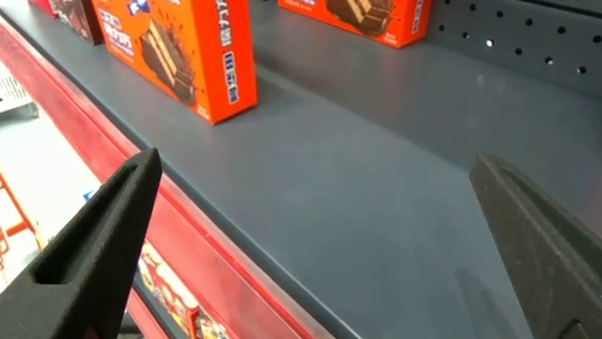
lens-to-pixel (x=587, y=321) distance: 7.7 cm.
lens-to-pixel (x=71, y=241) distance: 8.5 cm.
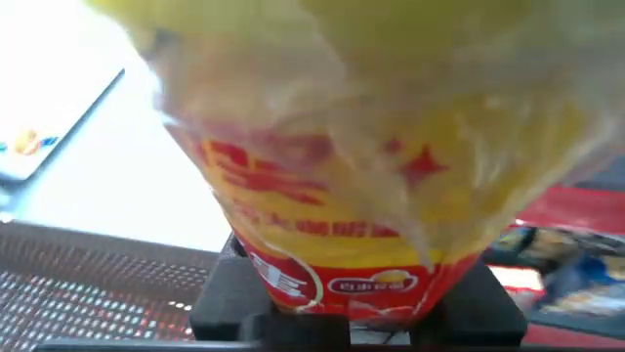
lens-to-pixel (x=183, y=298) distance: 34.2 cm.
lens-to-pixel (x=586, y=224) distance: 25.6 cm.
